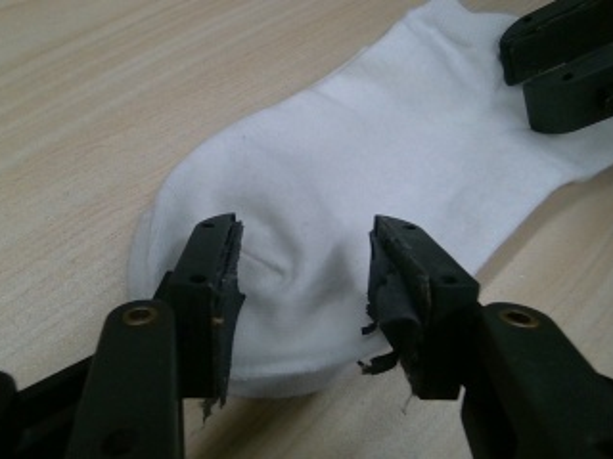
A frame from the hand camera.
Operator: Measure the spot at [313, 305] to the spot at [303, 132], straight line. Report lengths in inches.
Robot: 2.1 inches.
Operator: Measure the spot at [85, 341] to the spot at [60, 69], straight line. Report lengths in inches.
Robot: 3.7 inches.
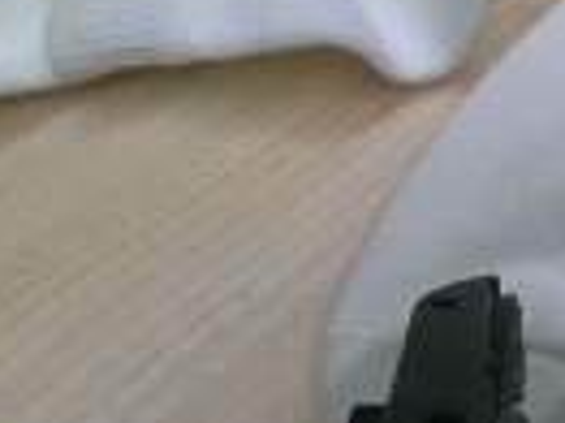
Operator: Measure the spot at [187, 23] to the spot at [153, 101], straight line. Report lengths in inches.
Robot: 0.5 inches.
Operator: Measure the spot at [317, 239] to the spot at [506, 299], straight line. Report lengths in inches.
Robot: 1.6 inches.
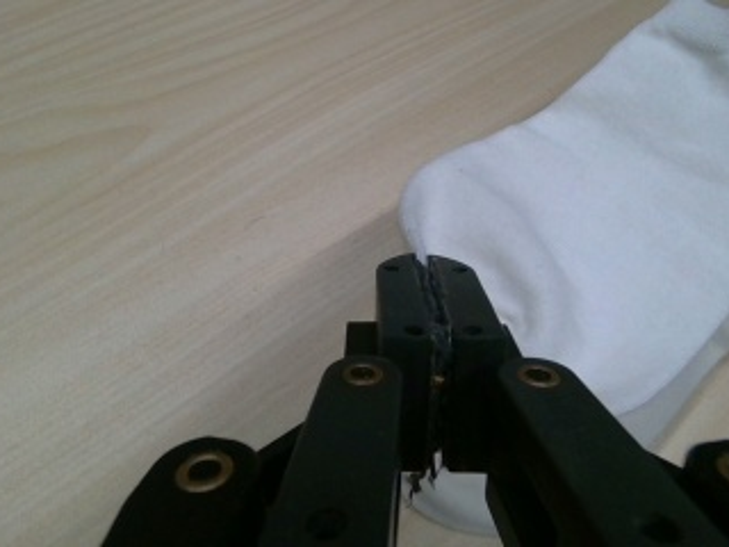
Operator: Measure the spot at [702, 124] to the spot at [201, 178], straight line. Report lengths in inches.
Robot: 6.9 inches.
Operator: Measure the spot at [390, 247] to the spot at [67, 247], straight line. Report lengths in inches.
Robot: 4.3 inches.
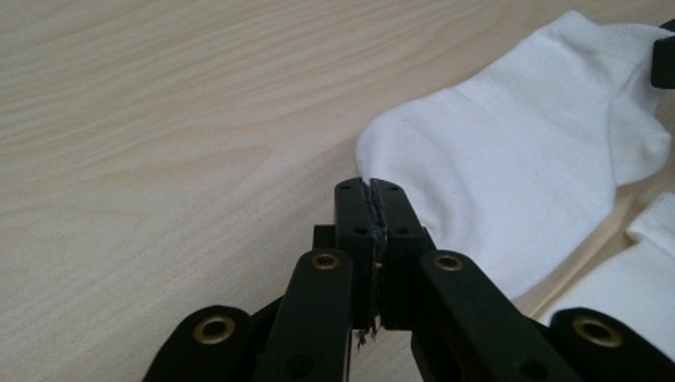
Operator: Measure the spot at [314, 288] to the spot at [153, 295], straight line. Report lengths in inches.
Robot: 3.3 inches.
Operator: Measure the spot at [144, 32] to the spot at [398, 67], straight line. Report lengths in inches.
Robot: 5.4 inches.
